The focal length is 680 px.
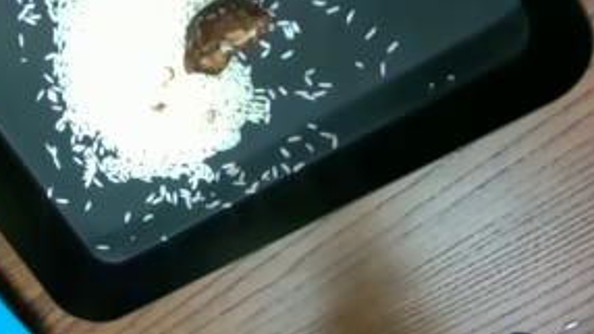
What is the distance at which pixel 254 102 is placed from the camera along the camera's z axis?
33.0 centimetres

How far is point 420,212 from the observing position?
35.9cm

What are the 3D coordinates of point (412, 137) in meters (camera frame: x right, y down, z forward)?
(0.052, -0.014, 0.334)

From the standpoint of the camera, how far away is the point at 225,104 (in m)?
0.33

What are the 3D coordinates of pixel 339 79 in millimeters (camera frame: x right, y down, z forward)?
(19, -42, 328)

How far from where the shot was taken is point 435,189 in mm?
354

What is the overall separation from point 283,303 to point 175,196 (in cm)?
8.6

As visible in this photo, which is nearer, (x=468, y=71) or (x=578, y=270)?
(x=468, y=71)

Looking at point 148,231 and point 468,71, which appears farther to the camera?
point 148,231

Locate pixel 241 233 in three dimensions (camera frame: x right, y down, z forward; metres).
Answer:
(-0.029, 0.033, 0.342)

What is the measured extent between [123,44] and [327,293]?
0.563 ft

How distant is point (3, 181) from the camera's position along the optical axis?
1.091 feet

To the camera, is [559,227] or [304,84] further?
[559,227]

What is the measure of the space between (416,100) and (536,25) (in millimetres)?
60

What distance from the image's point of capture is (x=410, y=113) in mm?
335

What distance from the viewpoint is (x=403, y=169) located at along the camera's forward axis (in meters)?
0.32

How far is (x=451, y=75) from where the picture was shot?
1.081 ft

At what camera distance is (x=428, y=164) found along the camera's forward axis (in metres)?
0.32

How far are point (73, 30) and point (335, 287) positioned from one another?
0.19 meters

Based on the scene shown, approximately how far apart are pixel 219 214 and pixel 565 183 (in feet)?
0.55

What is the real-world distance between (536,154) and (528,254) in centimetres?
5.5
